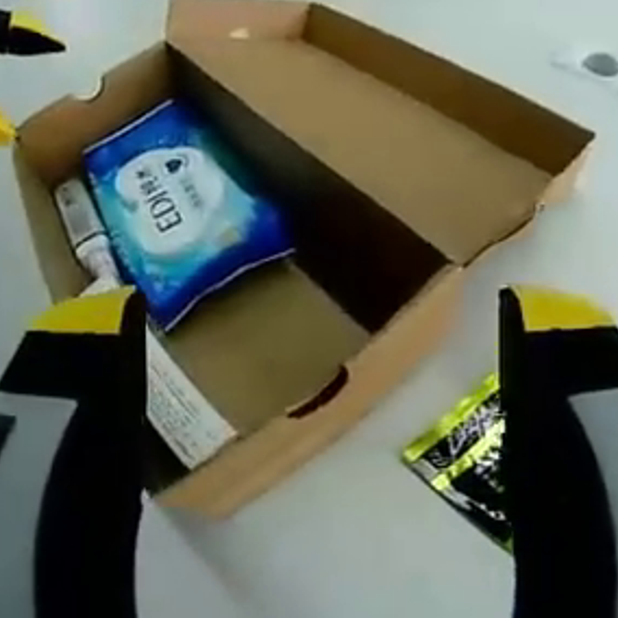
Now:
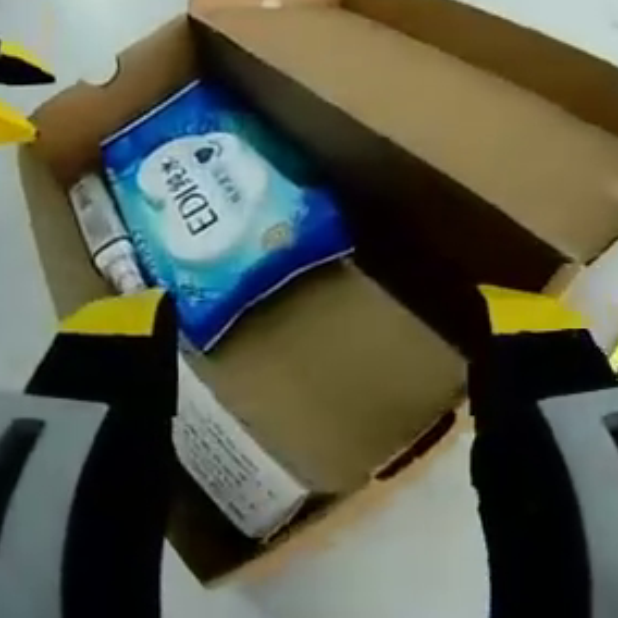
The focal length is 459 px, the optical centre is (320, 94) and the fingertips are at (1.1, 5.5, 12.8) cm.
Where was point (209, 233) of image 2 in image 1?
[175, 232]
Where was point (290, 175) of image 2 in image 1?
[244, 186]
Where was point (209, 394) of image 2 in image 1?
[169, 359]
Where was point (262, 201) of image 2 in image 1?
[219, 206]
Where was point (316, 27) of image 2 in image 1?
[276, 58]
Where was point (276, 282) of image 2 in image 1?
[229, 274]
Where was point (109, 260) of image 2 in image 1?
[88, 251]
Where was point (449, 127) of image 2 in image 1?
[373, 152]
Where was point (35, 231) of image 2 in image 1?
[29, 224]
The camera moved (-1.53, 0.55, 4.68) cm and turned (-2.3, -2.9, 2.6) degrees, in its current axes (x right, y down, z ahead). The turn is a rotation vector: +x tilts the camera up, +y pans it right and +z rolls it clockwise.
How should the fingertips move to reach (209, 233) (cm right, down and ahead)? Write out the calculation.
In image 1: (175, 232)
Lens distortion: too large to triangulate
Depth ≈ 23.5 cm
Right of the camera ≈ -6.0 cm
Down from the camera ≈ 7.5 cm
Offset = (right, down, depth) - fingertips = (-6.0, 7.5, 23.5) - (1.1, 5.5, 12.8) = (-7.1, 2.0, 10.7) cm
Would the fingertips close on that exact spot? no
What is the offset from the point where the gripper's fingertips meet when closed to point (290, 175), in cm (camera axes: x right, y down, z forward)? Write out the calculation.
In image 1: (244, 186)
Lens distortion: too large to triangulate
Depth ≈ 25.9 cm
Right of the camera = (x - centre x) × depth / focal length = (290 - 320) × 25.9 / 459 = -1.7 cm
Down from the camera = (y - centre y) × depth / focal length = (175 - 94) × 25.9 / 459 = 4.6 cm
Offset = (right, down, depth) - fingertips = (-1.7, 4.6, 25.9) - (1.1, 5.5, 12.8) = (-2.8, -0.9, 13.1) cm
Would the fingertips close on that exact spot? no
